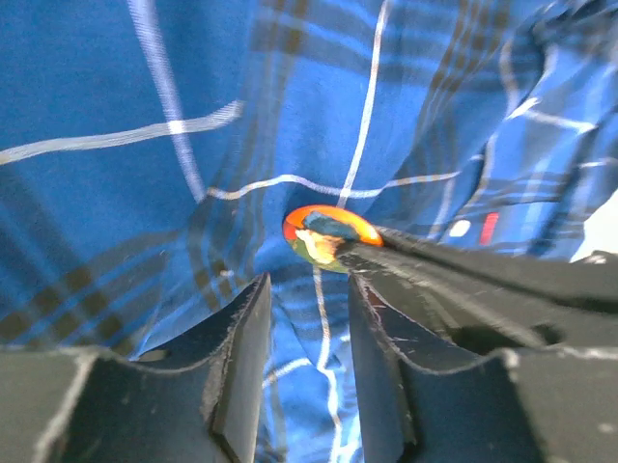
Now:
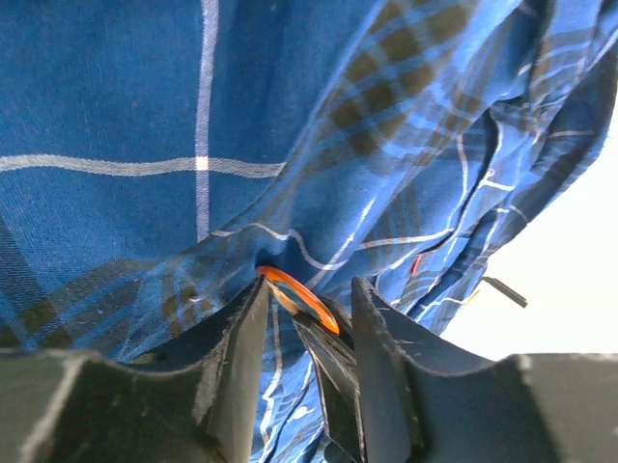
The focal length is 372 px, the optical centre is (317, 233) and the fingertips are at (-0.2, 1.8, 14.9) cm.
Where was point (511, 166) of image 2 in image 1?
[578, 97]
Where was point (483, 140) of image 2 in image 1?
[532, 67]
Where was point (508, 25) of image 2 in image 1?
out of view
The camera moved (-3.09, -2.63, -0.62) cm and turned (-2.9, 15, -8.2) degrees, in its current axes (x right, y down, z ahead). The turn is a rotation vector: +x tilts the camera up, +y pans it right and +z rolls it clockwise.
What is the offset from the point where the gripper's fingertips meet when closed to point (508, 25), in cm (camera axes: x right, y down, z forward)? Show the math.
Same point in image 1: out of view, so can't triangulate
Depth ≈ 16.3 cm
Right of the camera = (x - centre x) * depth / focal length = (508 - 317) * 16.3 / 372 = 8.4 cm
Down from the camera = (y - centre y) * depth / focal length = (25 - 233) * 16.3 / 372 = -9.1 cm
From the fingertips = (right, down, depth) - fingertips = (8.4, -9.1, 16.3) - (-0.2, 1.8, 14.9) = (8.6, -10.9, 1.4) cm
Between the fingers? no
